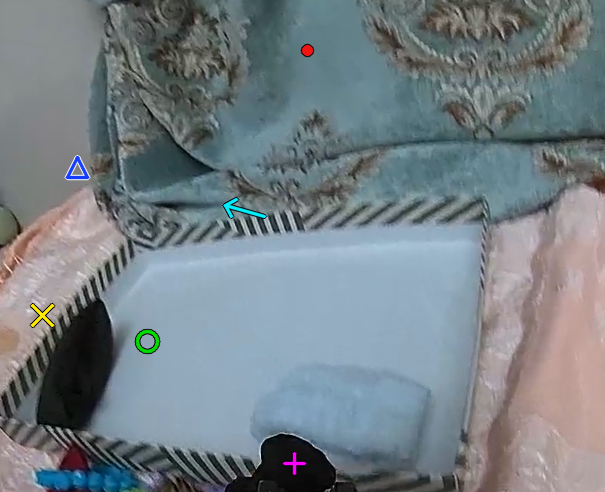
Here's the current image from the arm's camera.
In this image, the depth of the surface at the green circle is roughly 39.0 cm.
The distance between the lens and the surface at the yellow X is 50.9 cm.
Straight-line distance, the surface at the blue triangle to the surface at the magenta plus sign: 74.7 cm.
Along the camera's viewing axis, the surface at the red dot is 49.3 cm out.
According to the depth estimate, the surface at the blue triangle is 75.4 cm from the camera.
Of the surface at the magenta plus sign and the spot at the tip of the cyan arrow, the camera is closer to the surface at the magenta plus sign.
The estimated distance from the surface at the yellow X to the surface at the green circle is 20.0 cm.
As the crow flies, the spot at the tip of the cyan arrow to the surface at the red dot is 18.3 cm.
